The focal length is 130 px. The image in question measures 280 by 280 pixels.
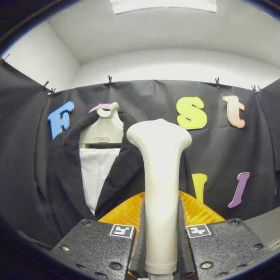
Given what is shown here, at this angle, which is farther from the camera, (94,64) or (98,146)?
(94,64)

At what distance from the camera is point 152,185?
117mm

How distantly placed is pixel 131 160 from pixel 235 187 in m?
0.76

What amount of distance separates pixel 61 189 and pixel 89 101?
754 mm

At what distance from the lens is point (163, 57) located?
1.20 m

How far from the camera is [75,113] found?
79.8cm

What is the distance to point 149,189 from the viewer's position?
0.383 feet

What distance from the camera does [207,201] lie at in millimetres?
585

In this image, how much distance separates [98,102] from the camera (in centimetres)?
83.6

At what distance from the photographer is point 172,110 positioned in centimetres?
74.8

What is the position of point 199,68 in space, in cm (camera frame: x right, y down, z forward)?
(56.6, -84.9, 101.4)

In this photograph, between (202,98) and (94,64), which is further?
(94,64)

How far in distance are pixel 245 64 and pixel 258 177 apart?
1.50 meters

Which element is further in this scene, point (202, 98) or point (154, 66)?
point (154, 66)

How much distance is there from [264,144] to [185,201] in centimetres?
97.8

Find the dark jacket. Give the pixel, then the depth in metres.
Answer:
(64, 182), 0.252 metres

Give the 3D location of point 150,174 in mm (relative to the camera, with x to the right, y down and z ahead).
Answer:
(9, 40, 126)

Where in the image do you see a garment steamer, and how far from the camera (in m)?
(160,154), 0.134 m

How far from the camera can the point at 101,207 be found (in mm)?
242
